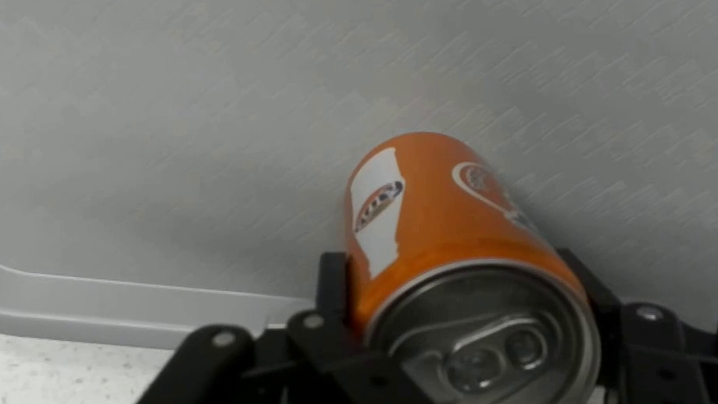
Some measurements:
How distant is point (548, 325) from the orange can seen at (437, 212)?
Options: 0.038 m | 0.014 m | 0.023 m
0.038 m
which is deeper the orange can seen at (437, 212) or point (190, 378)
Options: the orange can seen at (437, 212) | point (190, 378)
the orange can seen at (437, 212)
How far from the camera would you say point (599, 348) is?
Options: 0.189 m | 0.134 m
0.134 m
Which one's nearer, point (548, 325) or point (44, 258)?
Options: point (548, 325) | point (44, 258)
point (548, 325)
